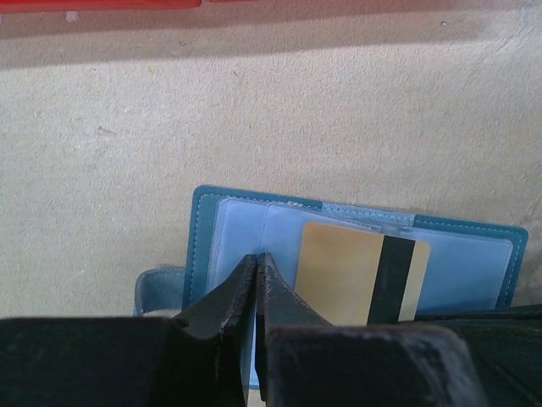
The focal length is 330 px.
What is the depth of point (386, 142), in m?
0.15
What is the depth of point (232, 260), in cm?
15.3
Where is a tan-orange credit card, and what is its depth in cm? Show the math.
Position in the image: (360, 277)
Edge pixels: (298, 268), (420, 290)
Size in the image = √((420 - 298)² + (290 - 268)²) = 124 px
Real size ≈ 5.6 cm
Distance = focal length × real size / size in the image = 330 × 5.6 / 124 = 14.9 cm
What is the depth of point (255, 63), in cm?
13.8
